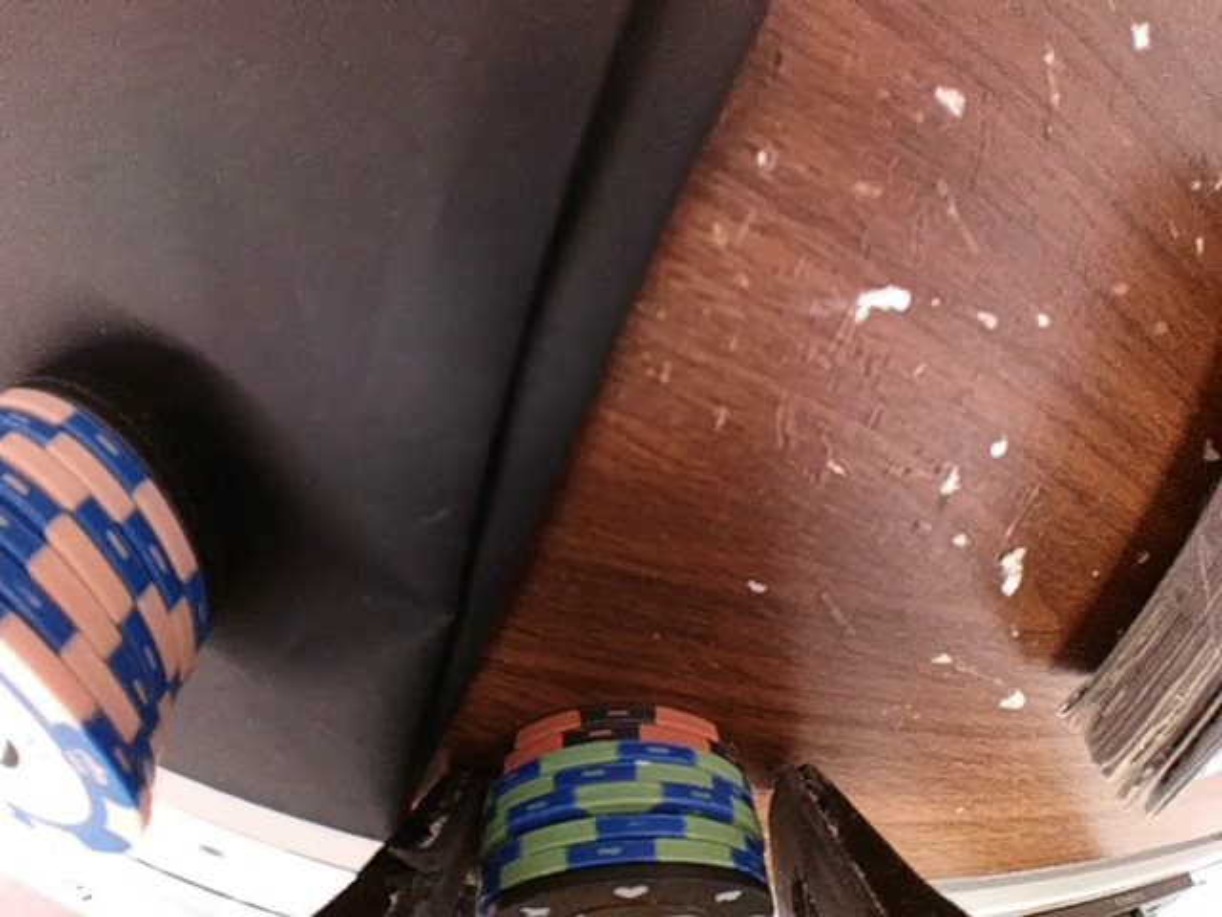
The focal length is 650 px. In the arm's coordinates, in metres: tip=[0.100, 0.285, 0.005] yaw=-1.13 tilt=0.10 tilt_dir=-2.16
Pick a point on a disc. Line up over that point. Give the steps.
Disc: pixel (646, 889)
Where the gripper would land: (629, 796)
Offset right in the picture ≈ 0.001 m
Offset up in the picture ≈ 0.017 m, ignoring height (the point only appears below the landing spot because of the viewpoint)
Picture right, in the arm's axes = (cos(yaw), sin(yaw)) = (cos(-1.13), sin(-1.13)) = (0.427, -0.904)
Picture up, in the arm's axes = (-sin(yaw), cos(yaw)) = (0.904, 0.427)
Move = offset right × picture right + offset up × picture up = 0.001 × (0.427, -0.904) + 0.017 × (0.904, 0.427) = (0.016, 0.006) m
Goal = tip + move = (0.100, 0.285) + (0.016, 0.006) = (0.116, 0.291) m
Length of the move = √(0.016² + 0.006²) = 0.017 m
Lined up already (within 0.02 m)? 0.017 < 0.02, so yes
